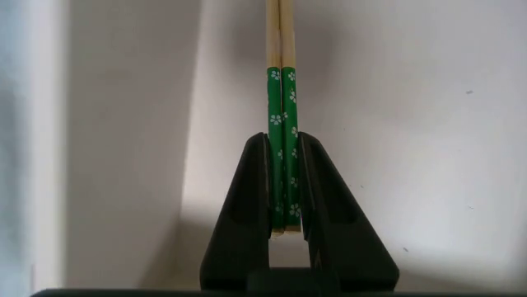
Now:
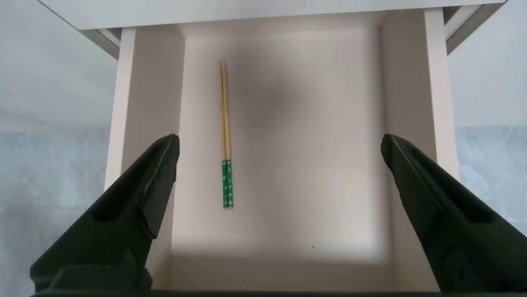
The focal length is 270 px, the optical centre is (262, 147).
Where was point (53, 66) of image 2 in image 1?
out of view
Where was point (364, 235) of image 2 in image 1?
[488, 240]
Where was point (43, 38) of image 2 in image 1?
out of view
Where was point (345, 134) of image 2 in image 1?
[519, 63]
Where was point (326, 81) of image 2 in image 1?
out of view
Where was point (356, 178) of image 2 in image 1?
[508, 150]
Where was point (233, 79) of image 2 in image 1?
out of view
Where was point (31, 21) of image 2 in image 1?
out of view
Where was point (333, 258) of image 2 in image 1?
[424, 262]
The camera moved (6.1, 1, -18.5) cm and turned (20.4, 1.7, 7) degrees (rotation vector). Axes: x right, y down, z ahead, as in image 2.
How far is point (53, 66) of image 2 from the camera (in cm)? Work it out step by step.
Match in image 1: out of view, so can't triangulate
Depth ≈ 32.9 cm
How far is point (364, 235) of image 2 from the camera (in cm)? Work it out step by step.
Match in image 1: (488, 240)
Lens distortion: small
With the camera's turn undone = (488, 240) rotated by (-20.4, -1.7, -7) degrees = (534, 327)
Disparity in x = 534 − 364 = 170 px
Pixels from centre = 534 − 262 = 272 px
Depth = (focal length × move right − pixels from centre × move ahead) / disparity = (270 × 6.1 − 272 × (-18.5)) / 170 = (1647 − (-5032)) / 170 = 6679 / 170 = 39.3 cm
